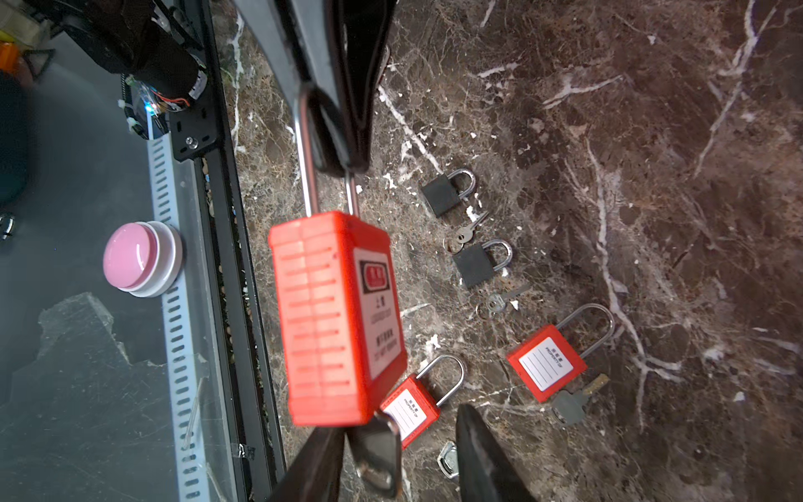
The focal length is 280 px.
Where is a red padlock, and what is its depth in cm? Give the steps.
Pixel: (545, 359)
Endpoints: (523, 380), (611, 313)
Span in the image = sqrt((611 - 523)^2 + (380 - 313)^2) = 111 px
Actual span ≈ 9.2 cm
Distance = focal length * actual span / span in the image = 280 * 9.2 / 111 = 23.2 cm
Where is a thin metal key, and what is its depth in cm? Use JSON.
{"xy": [497, 298], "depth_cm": 25.7}
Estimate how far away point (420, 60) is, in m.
0.316
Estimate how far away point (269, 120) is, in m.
0.352
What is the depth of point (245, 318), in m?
0.317
